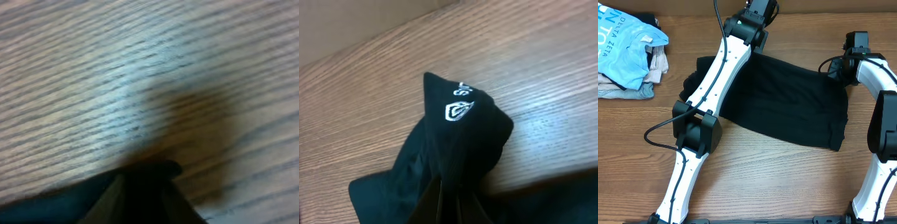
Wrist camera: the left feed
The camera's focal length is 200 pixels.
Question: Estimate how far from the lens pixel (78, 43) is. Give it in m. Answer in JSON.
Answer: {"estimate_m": 0.101}

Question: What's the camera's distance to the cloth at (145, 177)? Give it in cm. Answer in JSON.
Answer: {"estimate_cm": 9.9}

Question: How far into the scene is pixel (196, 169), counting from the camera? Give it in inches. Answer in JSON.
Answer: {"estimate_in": 3.9}

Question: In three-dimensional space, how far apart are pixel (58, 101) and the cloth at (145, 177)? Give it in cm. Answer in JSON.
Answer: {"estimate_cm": 5.9}

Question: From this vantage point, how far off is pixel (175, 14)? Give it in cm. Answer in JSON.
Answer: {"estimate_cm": 9.6}

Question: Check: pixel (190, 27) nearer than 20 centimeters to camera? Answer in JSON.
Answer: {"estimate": true}

